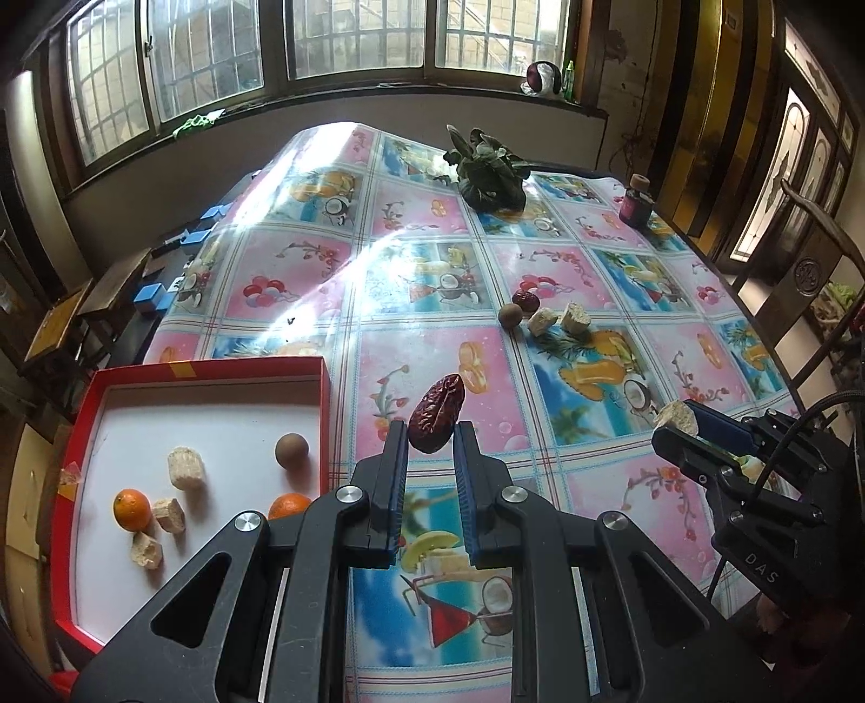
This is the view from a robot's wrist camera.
[request] how wide would u say the wrinkled dark red dried date is
[reply] 0.6 inches
[request] How far is the round brown longan near (292, 449) from the wrinkled dark red dried date near (437, 413)?
[reply] 5.2 inches
[request] Whats the length of the wrinkled dark red dried date
[reply] 1.3 inches
